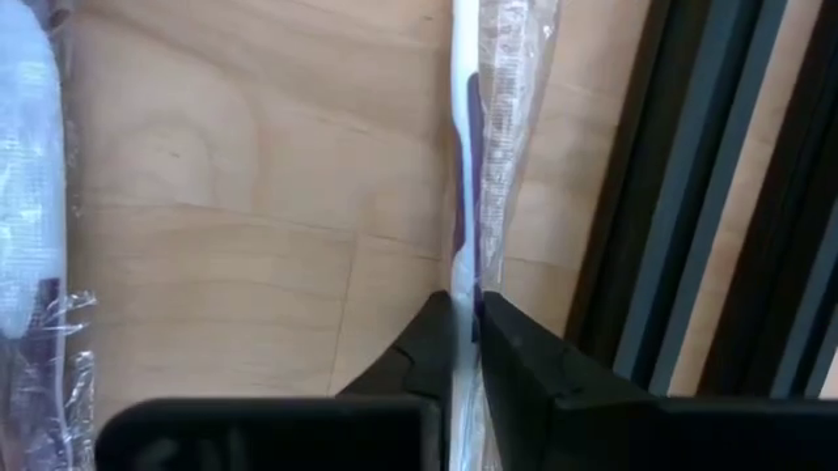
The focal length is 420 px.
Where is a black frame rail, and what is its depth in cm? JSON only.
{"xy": [709, 38], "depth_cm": 8.4}
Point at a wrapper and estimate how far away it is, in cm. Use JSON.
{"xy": [45, 373], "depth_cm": 7.5}
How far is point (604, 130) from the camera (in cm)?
9.7
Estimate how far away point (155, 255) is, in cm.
7.8
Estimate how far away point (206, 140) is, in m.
0.078
